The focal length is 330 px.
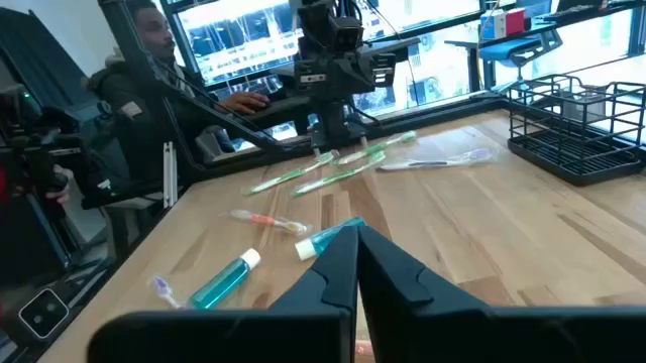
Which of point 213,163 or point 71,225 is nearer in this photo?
point 213,163

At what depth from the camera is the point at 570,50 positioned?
11.433 ft

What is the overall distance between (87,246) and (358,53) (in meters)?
3.026

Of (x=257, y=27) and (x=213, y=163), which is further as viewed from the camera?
(x=257, y=27)

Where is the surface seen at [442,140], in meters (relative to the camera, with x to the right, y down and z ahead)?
(0.220, -0.079, 0.634)

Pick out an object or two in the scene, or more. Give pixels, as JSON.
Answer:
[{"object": "person", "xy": [129, 129]}]

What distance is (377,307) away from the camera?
0.079 meters

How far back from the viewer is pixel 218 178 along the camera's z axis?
76.8 centimetres

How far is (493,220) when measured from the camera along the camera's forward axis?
37.8 centimetres

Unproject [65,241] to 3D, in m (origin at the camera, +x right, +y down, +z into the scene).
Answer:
(-2.027, 0.462, 2.479)

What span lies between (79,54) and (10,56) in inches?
38.99

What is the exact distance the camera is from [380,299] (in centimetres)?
7.6

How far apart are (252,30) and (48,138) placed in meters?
3.242

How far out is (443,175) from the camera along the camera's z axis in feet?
1.650

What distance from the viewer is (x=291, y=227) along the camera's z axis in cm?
47.2

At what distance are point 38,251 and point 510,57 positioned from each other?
4369mm

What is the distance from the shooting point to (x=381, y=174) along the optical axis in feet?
1.845

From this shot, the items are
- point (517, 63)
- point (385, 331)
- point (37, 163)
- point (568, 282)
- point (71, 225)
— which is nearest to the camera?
point (385, 331)
